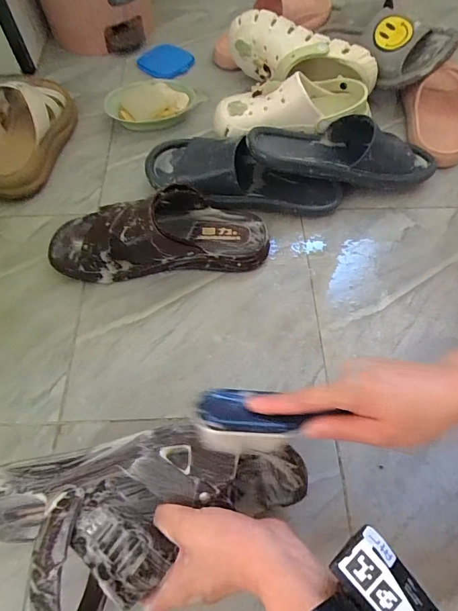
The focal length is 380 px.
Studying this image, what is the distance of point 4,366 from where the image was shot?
1.471 feet

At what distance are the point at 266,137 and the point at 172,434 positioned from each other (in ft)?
1.381

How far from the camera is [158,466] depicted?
11.74 inches

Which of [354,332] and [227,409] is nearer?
[227,409]

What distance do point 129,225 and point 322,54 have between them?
1.422 ft

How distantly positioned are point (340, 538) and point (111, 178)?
0.567m

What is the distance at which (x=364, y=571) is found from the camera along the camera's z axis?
223 mm

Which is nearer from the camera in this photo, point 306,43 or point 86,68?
point 306,43

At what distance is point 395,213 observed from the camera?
565mm

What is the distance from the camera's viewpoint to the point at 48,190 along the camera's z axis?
57.6 centimetres

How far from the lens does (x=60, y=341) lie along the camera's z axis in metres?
0.464

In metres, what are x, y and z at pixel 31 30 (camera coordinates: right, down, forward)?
(-0.369, -0.513, 0.709)

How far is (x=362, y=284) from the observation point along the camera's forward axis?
19.81 inches

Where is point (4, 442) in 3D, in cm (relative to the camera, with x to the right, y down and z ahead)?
(-24.2, 14.7, 40.9)

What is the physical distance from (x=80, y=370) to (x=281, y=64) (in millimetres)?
558

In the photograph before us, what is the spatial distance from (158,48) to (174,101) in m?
0.184

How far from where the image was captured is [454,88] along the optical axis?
67.4cm

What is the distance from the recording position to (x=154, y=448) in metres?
0.306

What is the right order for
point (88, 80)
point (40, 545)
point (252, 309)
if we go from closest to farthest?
1. point (40, 545)
2. point (252, 309)
3. point (88, 80)

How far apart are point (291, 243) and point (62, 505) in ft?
1.328

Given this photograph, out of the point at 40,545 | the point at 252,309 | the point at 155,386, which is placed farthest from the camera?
the point at 252,309

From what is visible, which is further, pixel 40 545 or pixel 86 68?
pixel 86 68

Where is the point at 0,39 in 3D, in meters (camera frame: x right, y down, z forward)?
(-0.403, -0.469, 0.670)
